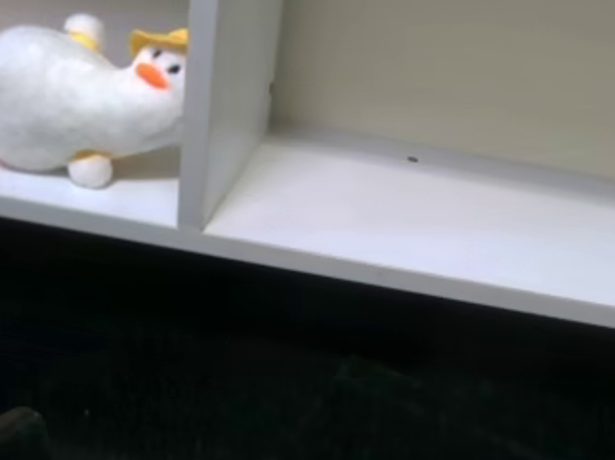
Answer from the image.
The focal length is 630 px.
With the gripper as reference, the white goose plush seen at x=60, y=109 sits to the left.
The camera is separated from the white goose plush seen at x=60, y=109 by 0.313 meters.
